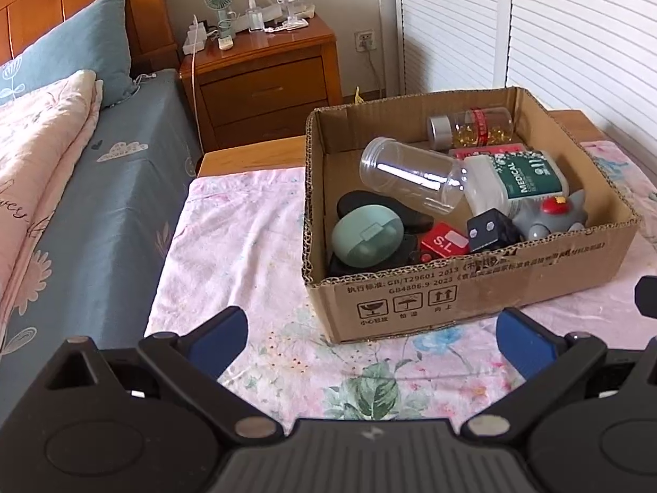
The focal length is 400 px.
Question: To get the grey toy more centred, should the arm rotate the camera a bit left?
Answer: No.

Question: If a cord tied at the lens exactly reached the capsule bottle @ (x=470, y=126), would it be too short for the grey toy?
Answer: No.

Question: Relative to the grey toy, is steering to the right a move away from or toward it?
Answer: Toward.

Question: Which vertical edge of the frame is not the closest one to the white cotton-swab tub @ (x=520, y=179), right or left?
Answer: Left.

